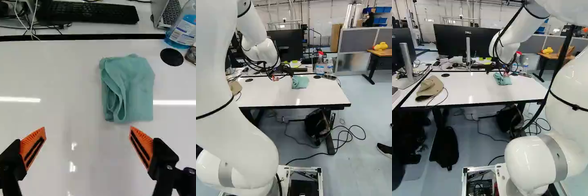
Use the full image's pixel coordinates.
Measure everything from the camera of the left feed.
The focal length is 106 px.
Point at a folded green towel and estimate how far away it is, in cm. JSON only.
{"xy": [128, 89], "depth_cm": 33.7}
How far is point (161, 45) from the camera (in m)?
0.433
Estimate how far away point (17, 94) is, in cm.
36.2
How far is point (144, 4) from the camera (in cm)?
51.9
